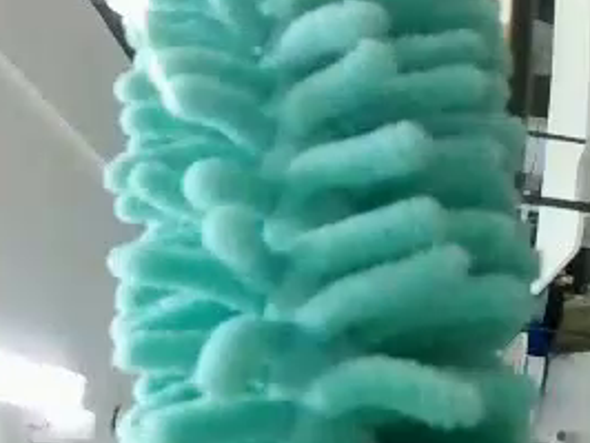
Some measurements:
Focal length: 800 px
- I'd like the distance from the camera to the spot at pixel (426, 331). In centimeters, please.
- 10.1 centimeters
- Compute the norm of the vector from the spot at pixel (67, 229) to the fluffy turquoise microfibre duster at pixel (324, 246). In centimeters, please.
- 327.8 centimeters
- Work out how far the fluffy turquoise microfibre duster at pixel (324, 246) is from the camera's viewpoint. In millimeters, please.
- 100 millimeters
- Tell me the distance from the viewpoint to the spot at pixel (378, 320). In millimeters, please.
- 99 millimeters
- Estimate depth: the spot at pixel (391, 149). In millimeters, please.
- 100 millimeters
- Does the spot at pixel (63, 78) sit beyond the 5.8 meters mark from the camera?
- no
